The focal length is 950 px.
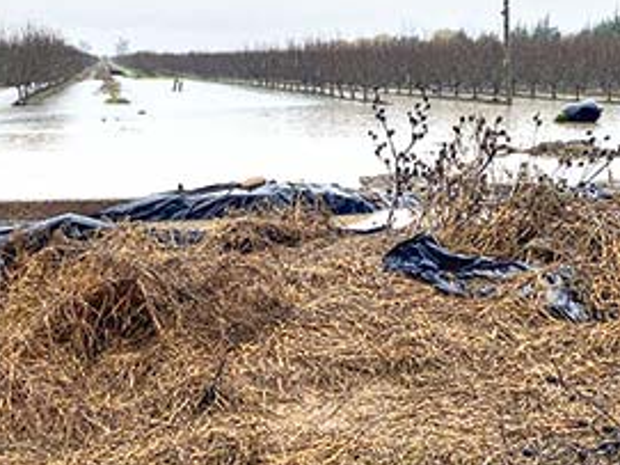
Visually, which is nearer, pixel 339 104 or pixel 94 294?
pixel 94 294

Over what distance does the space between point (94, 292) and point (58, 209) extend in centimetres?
304

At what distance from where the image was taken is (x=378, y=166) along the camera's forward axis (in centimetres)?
1259

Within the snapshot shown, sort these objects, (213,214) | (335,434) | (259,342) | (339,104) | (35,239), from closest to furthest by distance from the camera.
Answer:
1. (335,434)
2. (259,342)
3. (35,239)
4. (213,214)
5. (339,104)

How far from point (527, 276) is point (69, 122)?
65.0 feet

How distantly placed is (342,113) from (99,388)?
22230 mm

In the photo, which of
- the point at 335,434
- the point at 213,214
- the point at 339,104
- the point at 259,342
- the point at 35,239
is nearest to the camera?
the point at 335,434

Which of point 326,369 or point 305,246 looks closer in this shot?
point 326,369

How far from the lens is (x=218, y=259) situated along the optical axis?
4.53 metres

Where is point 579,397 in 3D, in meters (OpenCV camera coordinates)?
(0.95, 0.57, 3.38)

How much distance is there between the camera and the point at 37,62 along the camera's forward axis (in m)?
40.3

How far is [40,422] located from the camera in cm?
340

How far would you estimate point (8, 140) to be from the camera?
1745 centimetres

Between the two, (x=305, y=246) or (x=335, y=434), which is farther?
(x=305, y=246)

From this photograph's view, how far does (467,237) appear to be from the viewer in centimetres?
509

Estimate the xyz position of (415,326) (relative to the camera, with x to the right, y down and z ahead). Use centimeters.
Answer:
(45, 40, 410)

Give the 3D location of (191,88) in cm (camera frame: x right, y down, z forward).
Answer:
(-619, -750, 4881)

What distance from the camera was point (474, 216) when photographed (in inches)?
205

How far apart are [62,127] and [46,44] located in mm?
30073

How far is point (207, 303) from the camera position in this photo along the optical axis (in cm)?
412

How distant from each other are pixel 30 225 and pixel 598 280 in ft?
9.30

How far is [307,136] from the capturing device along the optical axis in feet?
59.8

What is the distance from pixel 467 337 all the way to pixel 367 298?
63 cm
